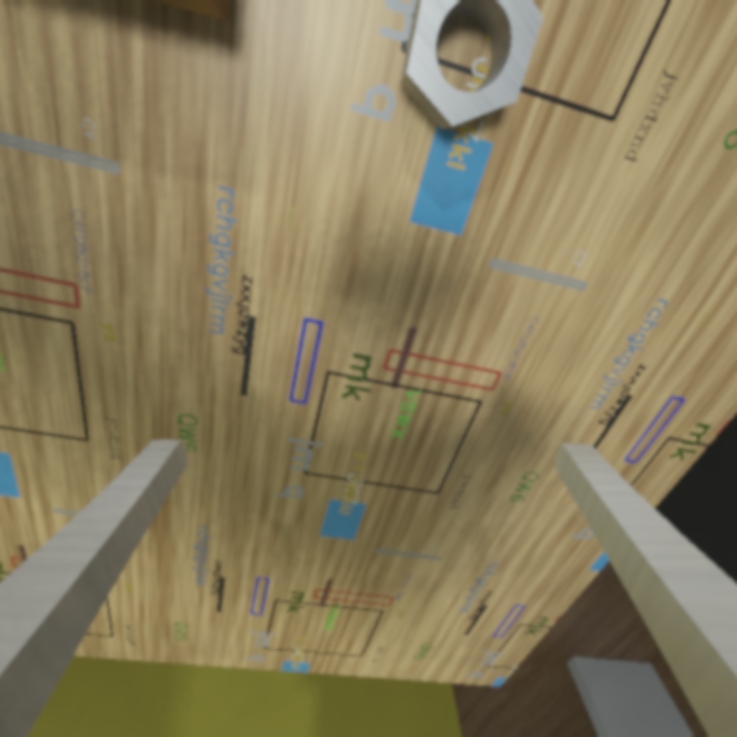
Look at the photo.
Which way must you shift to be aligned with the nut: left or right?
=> Right.
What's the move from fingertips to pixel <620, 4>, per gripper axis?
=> 0.073 meters to the right, then 0.108 meters up, then 0.071 meters forward.
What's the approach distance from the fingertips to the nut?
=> 0.054 meters.
